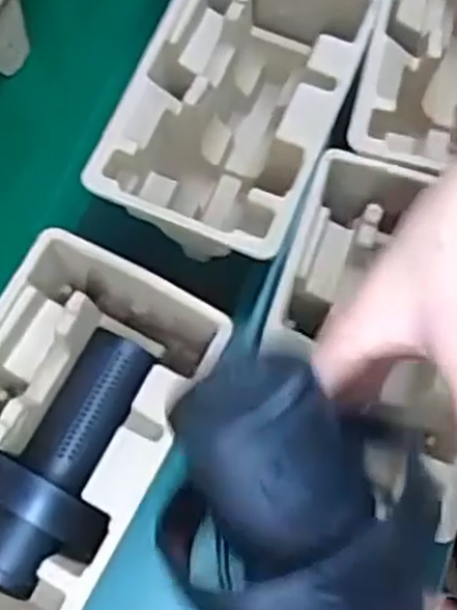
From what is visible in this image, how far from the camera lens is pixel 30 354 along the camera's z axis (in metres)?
0.533

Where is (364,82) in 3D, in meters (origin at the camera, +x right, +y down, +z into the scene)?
(0.096, -0.158, 0.553)

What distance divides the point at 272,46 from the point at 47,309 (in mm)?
269

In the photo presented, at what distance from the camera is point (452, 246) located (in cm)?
35.4

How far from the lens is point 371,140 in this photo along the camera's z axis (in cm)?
53.8

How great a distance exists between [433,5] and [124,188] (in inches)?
11.39

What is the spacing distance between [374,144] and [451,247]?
20.2cm

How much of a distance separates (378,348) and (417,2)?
15.71 inches

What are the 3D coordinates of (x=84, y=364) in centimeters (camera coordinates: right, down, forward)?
(-10.0, 4.0, 54.4)

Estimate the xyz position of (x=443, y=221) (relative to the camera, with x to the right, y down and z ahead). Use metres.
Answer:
(0.096, -0.038, 0.358)

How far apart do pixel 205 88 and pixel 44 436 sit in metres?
0.267

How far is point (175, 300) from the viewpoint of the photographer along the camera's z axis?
0.517 m

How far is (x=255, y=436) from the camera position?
9.99 inches

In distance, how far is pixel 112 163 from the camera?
547 millimetres

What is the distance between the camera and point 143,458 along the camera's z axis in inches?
19.20

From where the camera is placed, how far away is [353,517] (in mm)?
271

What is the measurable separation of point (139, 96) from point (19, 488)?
0.273m

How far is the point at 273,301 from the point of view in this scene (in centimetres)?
51.8
